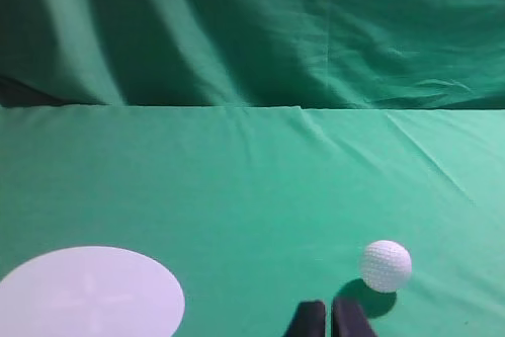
Tell me the width of the ball @ <387, 265> in the real world. Answer in millimetres. Number only.
=> 39
Please give distance of the flat white round plate @ <88, 308> from the ball @ <387, 265>. Answer in millimetres. Number only.
=> 207
